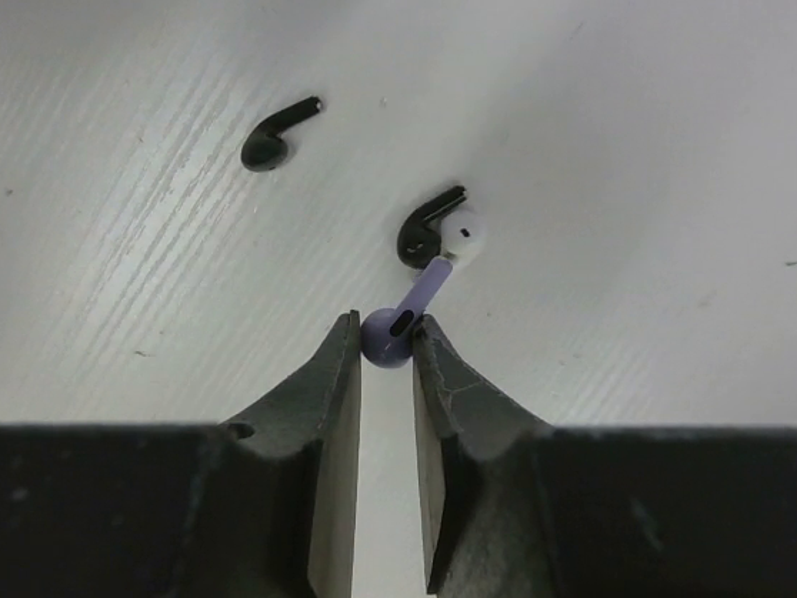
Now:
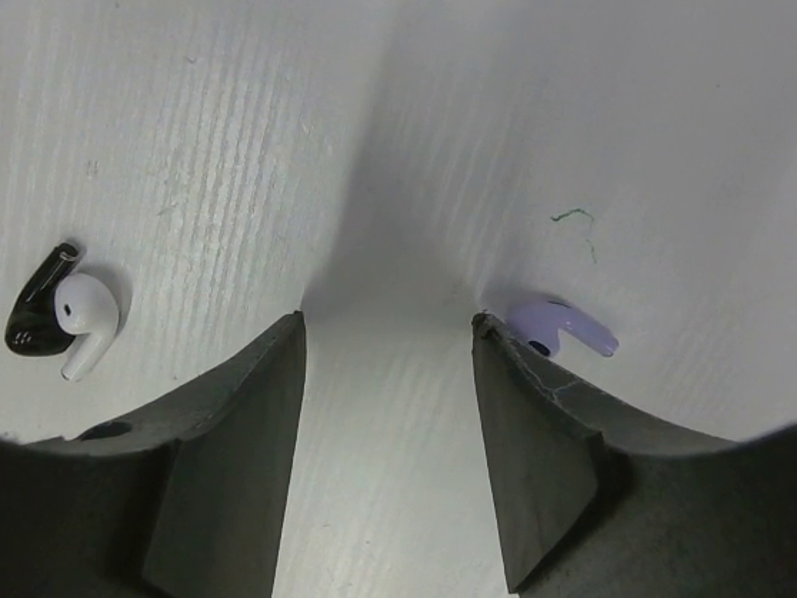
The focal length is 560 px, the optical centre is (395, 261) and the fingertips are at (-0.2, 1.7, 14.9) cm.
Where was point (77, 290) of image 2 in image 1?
[482, 220]
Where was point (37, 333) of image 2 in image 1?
[427, 246]
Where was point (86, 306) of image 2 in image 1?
[487, 233]
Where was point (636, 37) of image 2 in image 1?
out of view
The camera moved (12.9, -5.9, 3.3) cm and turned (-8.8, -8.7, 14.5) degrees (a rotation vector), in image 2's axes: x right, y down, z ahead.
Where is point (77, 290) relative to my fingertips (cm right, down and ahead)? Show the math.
Same point in image 1: (482, 220)
Lens distortion: small
Corrected for the turn = (482, 220) rotated by (8.8, 8.7, -14.5) degrees = (549, 96)
Shift in x = 549 - 77 = 472 px
Pixels from centre = 549 - 395 = 154 px
Depth = (focal length * move right - pixels from centre * move ahead) / shift = (560 * 12.9 - 154 * 3.3) / 472 = (7224 - 508.2) / 472 = 6715.8 / 472 = 14.2 cm
Right of the camera = (x - centre x) * depth / focal length = (77 - 395) * 14.2 / 560 = -8.1 cm
Down from the camera = (y - centre y) * depth / focal length = (290 - 261) * 14.2 / 560 = 0.7 cm
Offset = (right, down, depth) - fingertips = (-8.1, 0.7, 14.2) - (-0.2, 1.7, 14.9) = (-7.9, -1.0, -0.7) cm
Between the fingers? no
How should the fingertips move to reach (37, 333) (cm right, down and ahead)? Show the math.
Same point in image 1: (427, 246)
Lens distortion: small
Corrected for the turn = (427, 246) rotated by (8.8, 8.7, -14.5) degrees = (498, 140)
Shift in x = 498 - 37 = 461 px
Pixels from centre = 498 - 395 = 103 px
Depth = (focal length * move right - pixels from centre * move ahead) / shift = (560 * 12.9 - 103 * 3.3) / 461 = (7224 - 339.9) / 461 = 6884.1 / 461 = 14.9 cm
Right of the camera = (x - centre x) * depth / focal length = (37 - 395) * 14.9 / 560 = -9.5 cm
Down from the camera = (y - centre y) * depth / focal length = (333 - 261) * 14.9 / 560 = 1.9 cm
Offset = (right, down, depth) - fingertips = (-9.5, 1.9, 14.9) - (-0.2, 1.7, 14.9) = (-9.3, 0.2, 0.0) cm
Between the fingers? no
